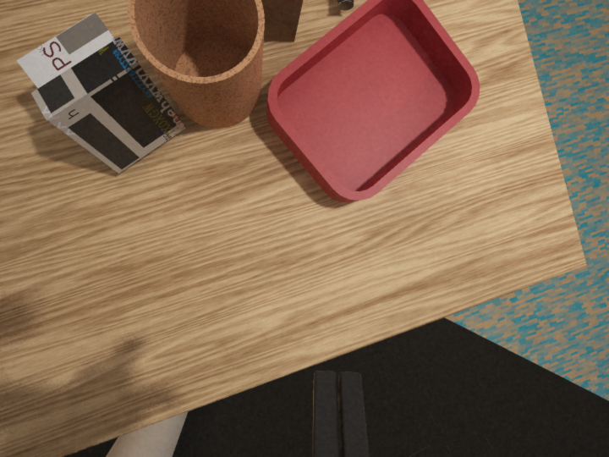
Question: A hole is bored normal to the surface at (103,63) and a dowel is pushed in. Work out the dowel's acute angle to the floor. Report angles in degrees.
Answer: 67

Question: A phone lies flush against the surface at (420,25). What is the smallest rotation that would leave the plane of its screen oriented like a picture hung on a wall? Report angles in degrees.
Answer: 0

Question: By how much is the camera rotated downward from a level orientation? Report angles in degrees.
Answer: 82

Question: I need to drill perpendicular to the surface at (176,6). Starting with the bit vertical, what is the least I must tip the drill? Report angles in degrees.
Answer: 90

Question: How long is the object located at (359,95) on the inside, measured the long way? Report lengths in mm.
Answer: 175

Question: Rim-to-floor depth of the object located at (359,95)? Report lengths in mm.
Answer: 33

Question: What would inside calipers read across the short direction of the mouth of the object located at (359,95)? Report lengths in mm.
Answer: 133

